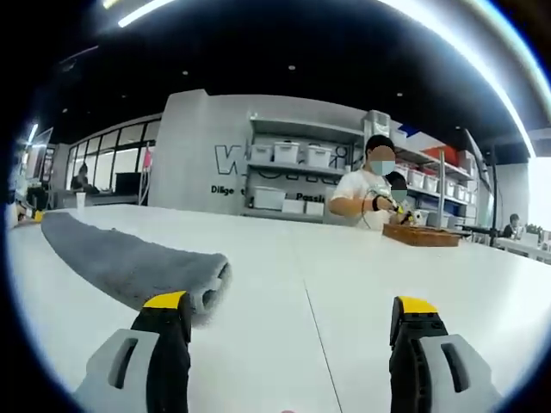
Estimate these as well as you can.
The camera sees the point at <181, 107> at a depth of 234 centimeters.
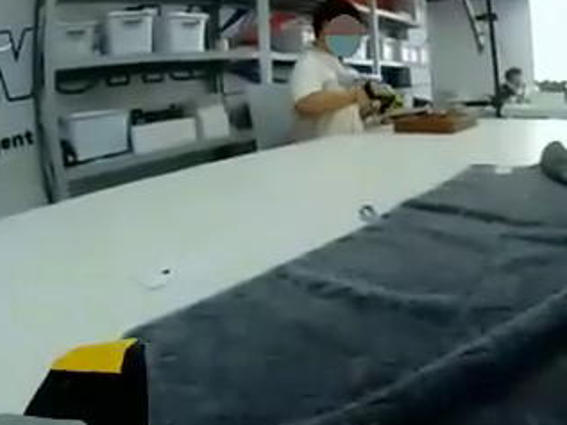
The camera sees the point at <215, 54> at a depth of 222 centimeters.
